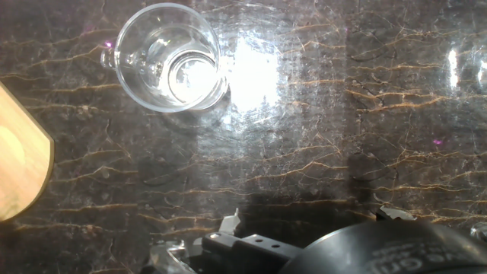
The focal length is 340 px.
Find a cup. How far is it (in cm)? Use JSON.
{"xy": [163, 57], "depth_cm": 42.1}
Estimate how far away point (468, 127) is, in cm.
42.2
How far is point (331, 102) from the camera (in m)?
0.422
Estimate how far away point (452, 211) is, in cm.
42.5
